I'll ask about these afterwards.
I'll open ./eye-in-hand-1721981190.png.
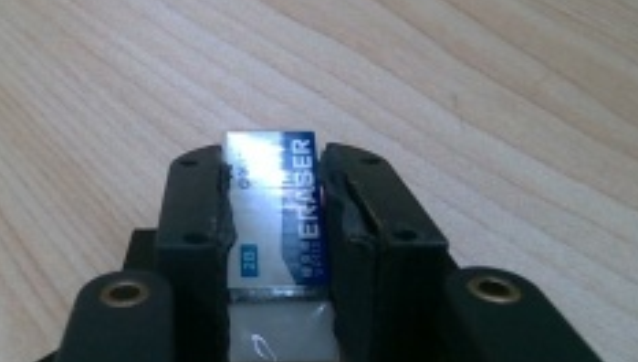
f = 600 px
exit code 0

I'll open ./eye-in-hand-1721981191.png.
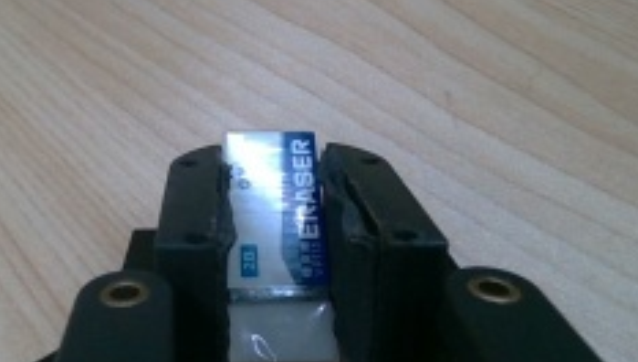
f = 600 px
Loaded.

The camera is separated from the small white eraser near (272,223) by 8.7 cm.
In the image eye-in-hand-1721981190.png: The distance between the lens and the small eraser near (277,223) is 8.8 cm.
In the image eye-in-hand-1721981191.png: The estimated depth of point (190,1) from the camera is 14.3 cm.
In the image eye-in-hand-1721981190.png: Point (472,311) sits 6.5 cm from the camera.
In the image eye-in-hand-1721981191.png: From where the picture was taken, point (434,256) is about 7.0 cm away.
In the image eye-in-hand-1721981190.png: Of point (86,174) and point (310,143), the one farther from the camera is point (86,174).
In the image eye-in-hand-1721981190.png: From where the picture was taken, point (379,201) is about 7.8 cm away.
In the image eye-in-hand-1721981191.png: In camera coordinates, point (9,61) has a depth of 12.9 cm.
